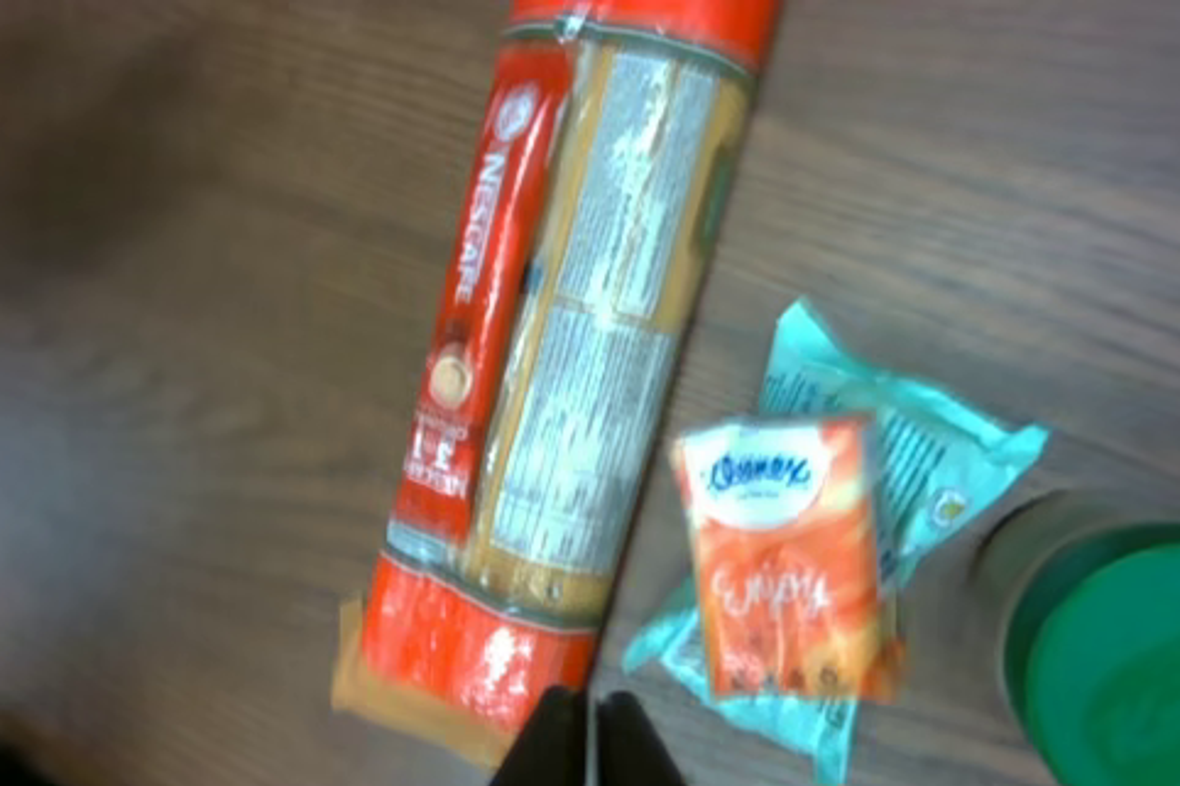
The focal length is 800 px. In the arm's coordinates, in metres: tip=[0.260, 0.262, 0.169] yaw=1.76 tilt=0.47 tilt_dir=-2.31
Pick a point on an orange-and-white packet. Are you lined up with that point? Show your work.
Orange-and-white packet: at (774, 476)
Going straight down, the gripper lands at: (728, 548)
Offset right in the picture ≈ 0.012 m
Offset up in the picture ≈ 0.019 m
Picture right, in the arm's axes = (cos(yaw), sin(yaw)) = (cos(1.76), sin(1.76)) = (-0.188, 0.982)
Picture up, in the arm's axes = (-sin(yaw), cos(yaw)) = (-0.982, -0.188)
Move = offset right * picture right + offset up * picture up = 0.012 * (-0.188, 0.982) + 0.019 * (-0.982, -0.188) = (-0.021, 0.008) m
Target = tip + move = (0.260, 0.262) + (-0.021, 0.008) = (0.239, 0.270) m
Length of the move = sqrt((-0.021)^2 + 0.008^2) = 0.022 m
Lined up (within 0.02 m)? 0.022 >= 0.02, so no
